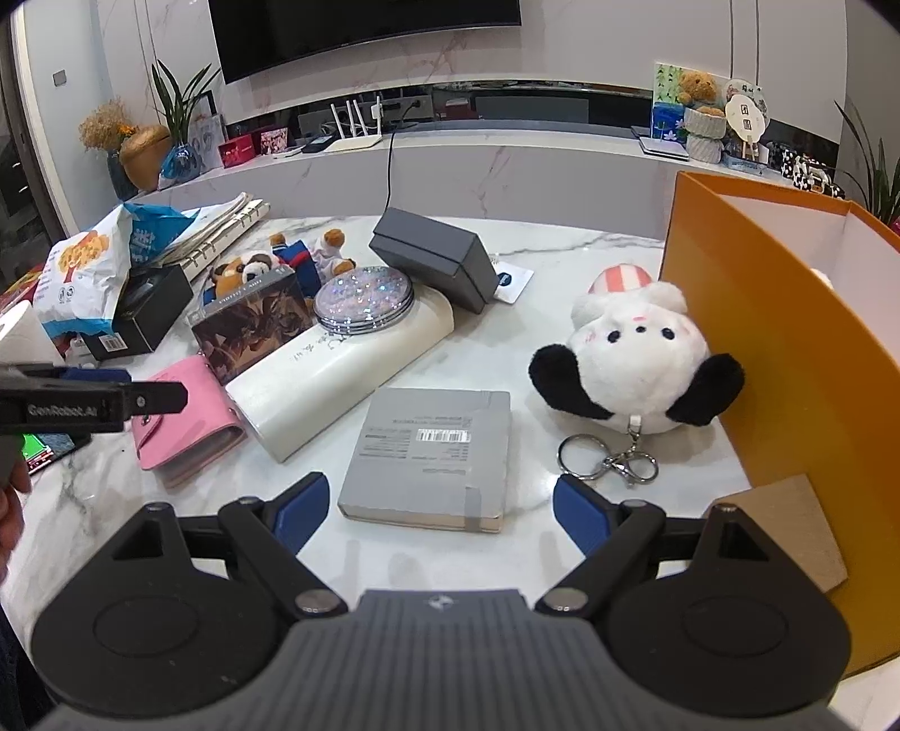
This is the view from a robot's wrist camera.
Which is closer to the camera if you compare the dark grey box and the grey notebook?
grey notebook
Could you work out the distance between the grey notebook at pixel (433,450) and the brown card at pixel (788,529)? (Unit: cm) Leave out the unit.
17.9
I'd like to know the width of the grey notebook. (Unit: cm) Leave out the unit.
8.3
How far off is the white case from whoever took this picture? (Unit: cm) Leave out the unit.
25.2
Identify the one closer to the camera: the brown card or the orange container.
brown card
